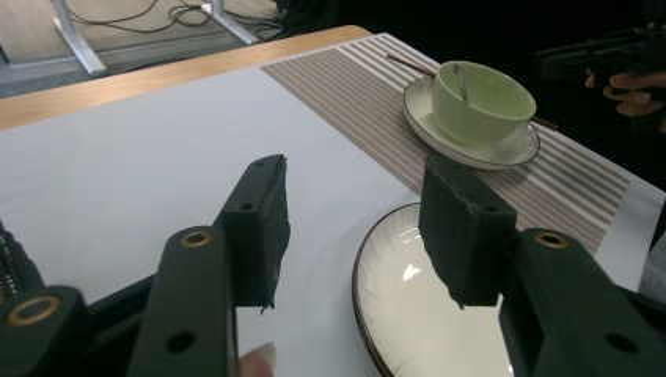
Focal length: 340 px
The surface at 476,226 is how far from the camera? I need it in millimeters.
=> 76 mm.
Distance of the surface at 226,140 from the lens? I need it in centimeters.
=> 36.1 cm.
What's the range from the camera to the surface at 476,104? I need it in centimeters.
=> 45.9 cm.
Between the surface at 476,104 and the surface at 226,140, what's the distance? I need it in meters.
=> 0.329 m.
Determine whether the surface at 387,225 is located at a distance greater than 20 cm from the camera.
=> Yes.
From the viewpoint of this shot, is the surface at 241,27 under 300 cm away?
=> Yes.
